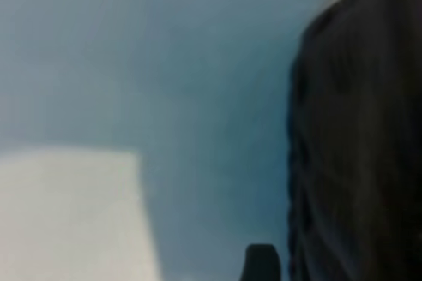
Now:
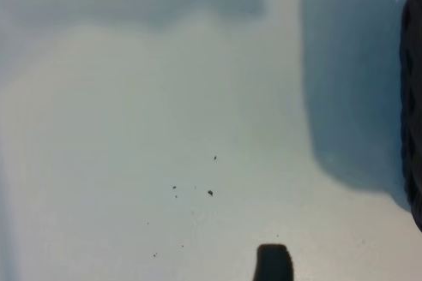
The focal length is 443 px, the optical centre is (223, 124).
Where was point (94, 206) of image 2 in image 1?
out of view
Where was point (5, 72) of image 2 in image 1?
out of view
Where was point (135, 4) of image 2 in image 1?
out of view
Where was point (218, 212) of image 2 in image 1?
out of view
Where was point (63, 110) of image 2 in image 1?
out of view
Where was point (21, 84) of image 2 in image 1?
out of view
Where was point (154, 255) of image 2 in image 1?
out of view
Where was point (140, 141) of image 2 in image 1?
out of view
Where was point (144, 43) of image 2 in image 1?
out of view
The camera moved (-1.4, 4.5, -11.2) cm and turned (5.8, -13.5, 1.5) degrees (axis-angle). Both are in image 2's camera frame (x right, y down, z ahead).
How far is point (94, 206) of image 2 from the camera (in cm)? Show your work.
In image 1: out of view, so can't triangulate
Estimated depth ≈ 24.6 cm
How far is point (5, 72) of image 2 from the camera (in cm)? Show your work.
In image 1: out of view, so can't triangulate
Estimated depth ≈ 23.5 cm
